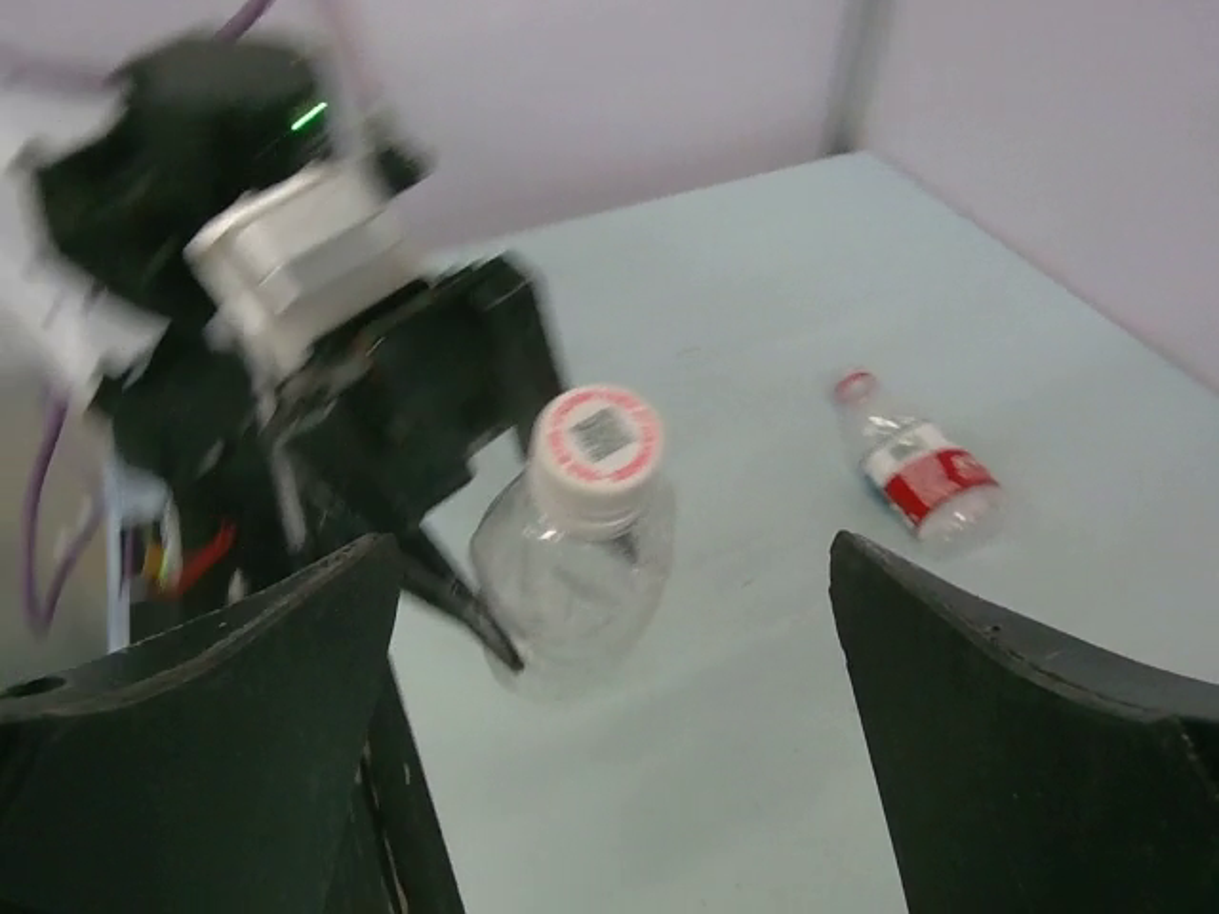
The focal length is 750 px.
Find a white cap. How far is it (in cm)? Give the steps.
Position in the image: (599, 438)
Opposite edges: (575, 534), (612, 386)
Span in the image = sqrt((612 - 575)^2 + (534 - 386)^2) = 153 px
Physical span ≈ 3.6 cm
Depth = focal length * physical span / span in the image = 750 * 3.6 / 153 = 17.6 cm
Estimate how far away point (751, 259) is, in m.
0.765
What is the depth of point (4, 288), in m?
0.392
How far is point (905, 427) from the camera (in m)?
0.536
